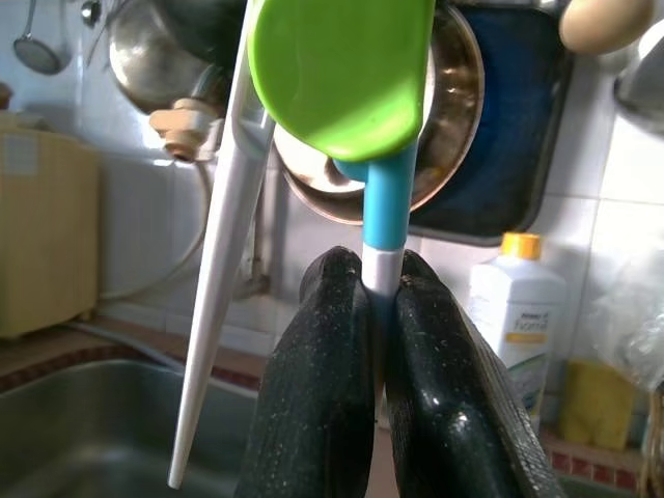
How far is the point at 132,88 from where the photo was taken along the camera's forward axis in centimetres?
50.6

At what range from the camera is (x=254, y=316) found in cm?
61.6

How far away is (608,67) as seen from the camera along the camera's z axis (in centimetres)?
45.3

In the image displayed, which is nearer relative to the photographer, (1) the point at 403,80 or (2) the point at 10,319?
(1) the point at 403,80

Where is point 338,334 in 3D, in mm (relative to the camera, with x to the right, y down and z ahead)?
(1, 14, 65)

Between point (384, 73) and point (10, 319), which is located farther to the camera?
point (10, 319)

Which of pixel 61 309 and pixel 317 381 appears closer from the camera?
pixel 317 381

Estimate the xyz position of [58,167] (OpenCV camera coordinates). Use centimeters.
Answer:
(-38.0, -10.4, 57.8)

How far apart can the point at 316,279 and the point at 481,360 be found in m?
0.035

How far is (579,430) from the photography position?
1.531ft

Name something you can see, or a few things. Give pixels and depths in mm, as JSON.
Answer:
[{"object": "green spoon", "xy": [342, 73], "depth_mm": 63}, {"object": "long white utensil", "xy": [219, 260], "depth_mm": 81}]

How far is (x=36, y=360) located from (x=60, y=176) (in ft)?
0.812

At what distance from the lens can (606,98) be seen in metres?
0.458

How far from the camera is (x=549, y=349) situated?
43.3cm

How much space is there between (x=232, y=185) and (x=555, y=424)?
546mm

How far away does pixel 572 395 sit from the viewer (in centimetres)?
46.9

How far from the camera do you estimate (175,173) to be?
0.638 metres
